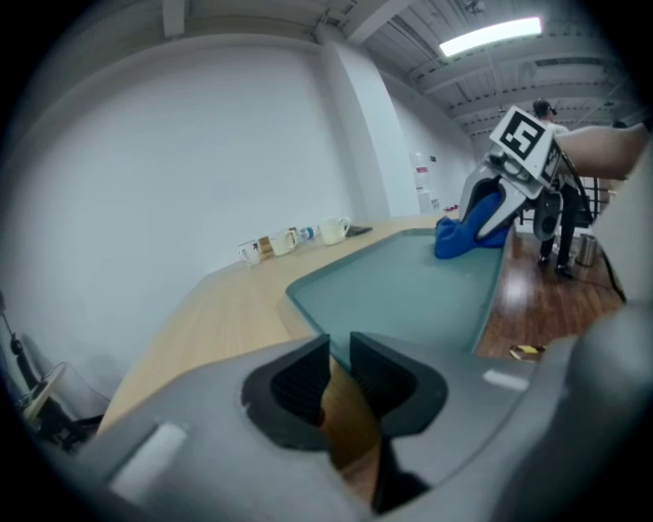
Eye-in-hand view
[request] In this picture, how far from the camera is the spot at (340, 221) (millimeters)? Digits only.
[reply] 492
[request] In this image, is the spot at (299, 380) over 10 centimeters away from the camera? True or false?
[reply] False
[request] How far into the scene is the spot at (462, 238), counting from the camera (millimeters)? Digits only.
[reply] 184
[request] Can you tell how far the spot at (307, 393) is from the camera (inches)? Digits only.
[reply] 2.9
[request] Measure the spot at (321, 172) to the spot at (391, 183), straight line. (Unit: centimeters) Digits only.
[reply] 50.9
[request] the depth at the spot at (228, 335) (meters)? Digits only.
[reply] 0.178
